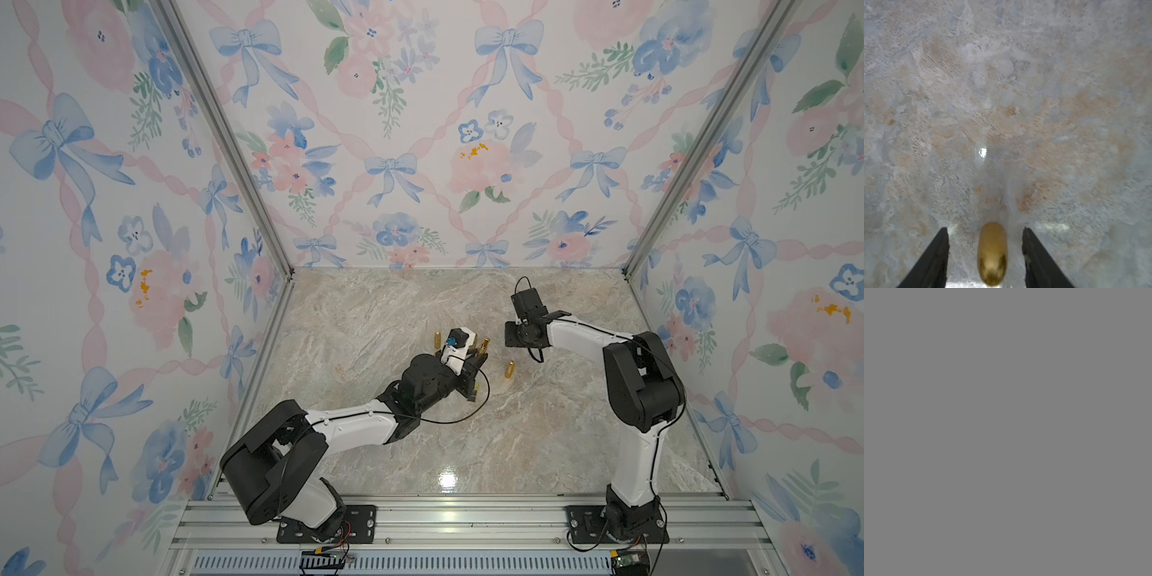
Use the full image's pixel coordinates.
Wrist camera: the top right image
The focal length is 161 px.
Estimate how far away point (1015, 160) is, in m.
0.120
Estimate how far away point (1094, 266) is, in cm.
11.2
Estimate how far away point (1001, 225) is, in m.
0.117
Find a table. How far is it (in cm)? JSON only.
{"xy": [992, 100], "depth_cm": 12.5}
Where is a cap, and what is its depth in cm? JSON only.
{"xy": [992, 254], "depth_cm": 8.5}
